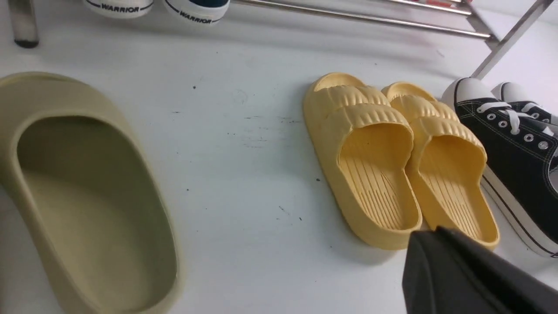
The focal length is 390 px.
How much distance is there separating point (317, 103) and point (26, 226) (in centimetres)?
30.5

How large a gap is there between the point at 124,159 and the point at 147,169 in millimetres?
21

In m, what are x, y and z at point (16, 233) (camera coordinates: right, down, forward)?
(-0.197, 0.053, 0.293)

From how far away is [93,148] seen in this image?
0.320 m

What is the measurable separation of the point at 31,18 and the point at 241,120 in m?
0.228

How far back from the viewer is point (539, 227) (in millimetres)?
459

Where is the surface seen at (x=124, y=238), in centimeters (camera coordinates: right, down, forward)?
(-11.8, 5.8, 29.9)

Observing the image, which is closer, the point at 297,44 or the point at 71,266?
the point at 71,266

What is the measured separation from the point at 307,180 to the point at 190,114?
0.468 ft

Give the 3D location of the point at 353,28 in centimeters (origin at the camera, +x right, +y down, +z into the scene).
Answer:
(11.9, -21.8, 64.4)

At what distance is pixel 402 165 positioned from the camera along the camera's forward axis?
440 millimetres

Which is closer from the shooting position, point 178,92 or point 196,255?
point 196,255

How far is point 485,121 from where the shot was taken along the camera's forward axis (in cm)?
51.2

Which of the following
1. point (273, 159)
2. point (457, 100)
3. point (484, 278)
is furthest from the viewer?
point (457, 100)

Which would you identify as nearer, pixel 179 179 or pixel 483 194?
pixel 179 179

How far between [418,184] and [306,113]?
0.495 feet

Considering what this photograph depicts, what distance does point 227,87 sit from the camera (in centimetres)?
46.5

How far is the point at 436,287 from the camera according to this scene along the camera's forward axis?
0.089 metres

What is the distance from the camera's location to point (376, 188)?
416mm

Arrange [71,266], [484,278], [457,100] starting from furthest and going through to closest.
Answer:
[457,100], [71,266], [484,278]

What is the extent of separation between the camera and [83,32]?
44.4 centimetres

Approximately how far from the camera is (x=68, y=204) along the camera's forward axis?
30.1 cm

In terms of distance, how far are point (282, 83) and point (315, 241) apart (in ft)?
0.725
